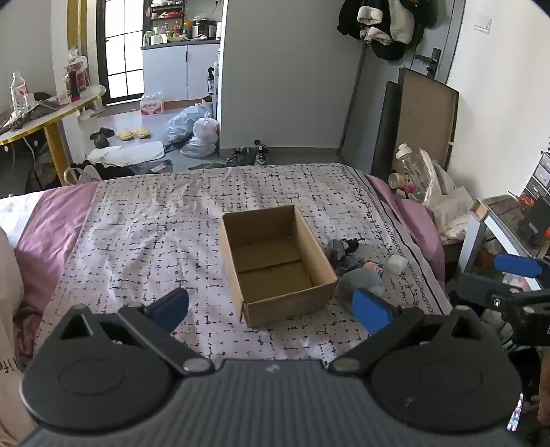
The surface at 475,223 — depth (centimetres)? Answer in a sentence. The depth is 46.5 cm.
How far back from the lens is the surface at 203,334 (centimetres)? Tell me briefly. 41.4 cm from the camera.
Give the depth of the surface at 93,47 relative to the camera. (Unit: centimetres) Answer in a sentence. That's 194.1 cm.
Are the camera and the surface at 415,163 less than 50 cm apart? No
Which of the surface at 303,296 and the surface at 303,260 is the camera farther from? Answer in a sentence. The farther one is the surface at 303,260.
